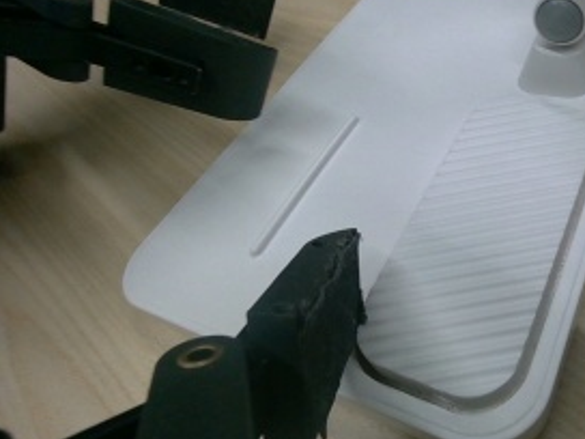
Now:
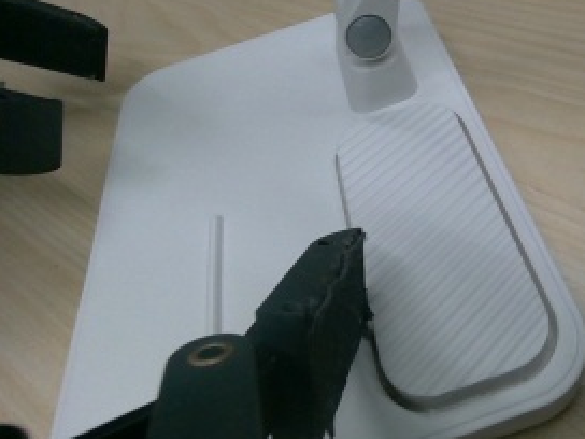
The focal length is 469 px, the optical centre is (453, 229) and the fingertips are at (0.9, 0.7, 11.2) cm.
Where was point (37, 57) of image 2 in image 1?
[211, 11]
